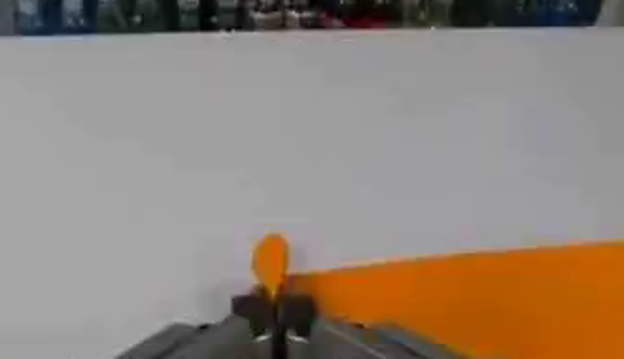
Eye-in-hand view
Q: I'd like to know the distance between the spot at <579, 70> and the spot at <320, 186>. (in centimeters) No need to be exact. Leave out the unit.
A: 22
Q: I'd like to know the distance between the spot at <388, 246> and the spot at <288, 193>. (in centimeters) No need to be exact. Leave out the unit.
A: 5
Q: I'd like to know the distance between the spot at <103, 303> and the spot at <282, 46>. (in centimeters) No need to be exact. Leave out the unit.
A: 24
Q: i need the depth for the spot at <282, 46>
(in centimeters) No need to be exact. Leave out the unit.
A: 41
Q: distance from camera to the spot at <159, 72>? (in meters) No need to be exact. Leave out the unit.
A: 0.37
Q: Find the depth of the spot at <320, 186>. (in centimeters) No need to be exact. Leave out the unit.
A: 29
